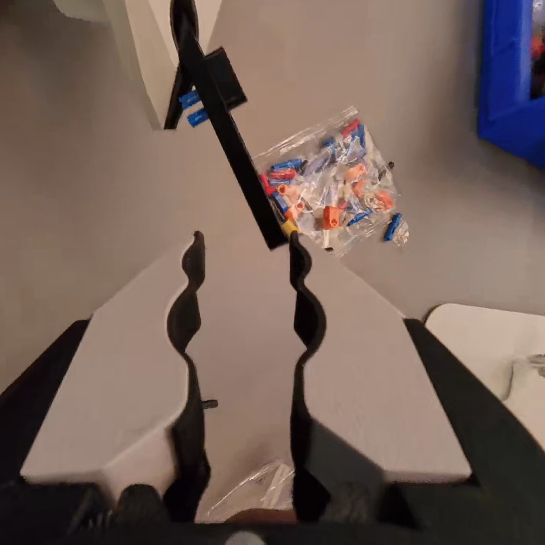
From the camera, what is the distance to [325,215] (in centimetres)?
28.3

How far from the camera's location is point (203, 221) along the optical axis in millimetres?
253

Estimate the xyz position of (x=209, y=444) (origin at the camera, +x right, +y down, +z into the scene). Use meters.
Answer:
(-0.038, 0.099, 0.233)

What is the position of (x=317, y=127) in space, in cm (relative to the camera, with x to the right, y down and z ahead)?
(3.1, -10.6, 30.0)

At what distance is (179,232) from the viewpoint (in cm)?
24.5

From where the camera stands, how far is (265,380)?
0.254m

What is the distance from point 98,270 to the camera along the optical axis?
0.727 ft

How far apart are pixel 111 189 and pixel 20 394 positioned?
0.181 m

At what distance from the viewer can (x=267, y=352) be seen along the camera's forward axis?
25.8cm

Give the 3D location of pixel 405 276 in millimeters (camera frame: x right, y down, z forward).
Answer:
(98, 3, 315)

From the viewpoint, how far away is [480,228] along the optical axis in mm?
360

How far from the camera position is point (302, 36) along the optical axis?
309 millimetres

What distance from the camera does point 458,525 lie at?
5.8cm
